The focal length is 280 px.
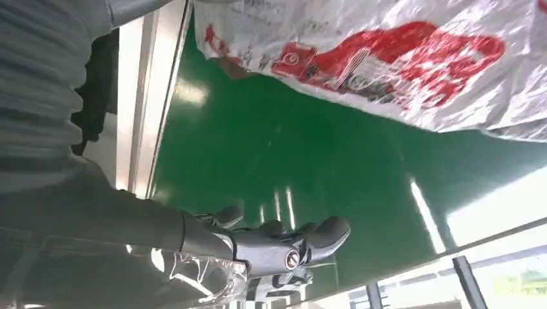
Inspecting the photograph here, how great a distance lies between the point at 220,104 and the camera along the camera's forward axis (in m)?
0.276

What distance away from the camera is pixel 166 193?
413 mm

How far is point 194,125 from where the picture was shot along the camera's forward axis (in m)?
0.300

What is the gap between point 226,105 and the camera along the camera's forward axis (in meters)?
0.277

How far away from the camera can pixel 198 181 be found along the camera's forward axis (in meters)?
0.391

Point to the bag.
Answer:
(387, 58)

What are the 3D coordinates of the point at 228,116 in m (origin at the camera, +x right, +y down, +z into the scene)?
(-0.048, -0.041, 0.290)

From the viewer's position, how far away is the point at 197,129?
30.5cm

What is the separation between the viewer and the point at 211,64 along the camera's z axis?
0.239 m

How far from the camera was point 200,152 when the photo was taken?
13.30 inches

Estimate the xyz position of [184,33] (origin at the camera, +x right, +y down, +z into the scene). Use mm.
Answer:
(-69, -95, 215)
